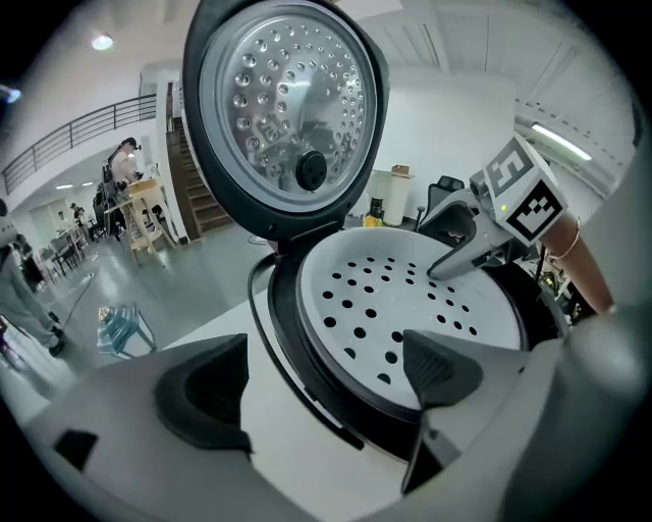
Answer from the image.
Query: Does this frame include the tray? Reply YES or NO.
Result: YES
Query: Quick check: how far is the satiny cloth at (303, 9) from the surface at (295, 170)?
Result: no satiny cloth visible
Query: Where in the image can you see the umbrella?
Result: not found
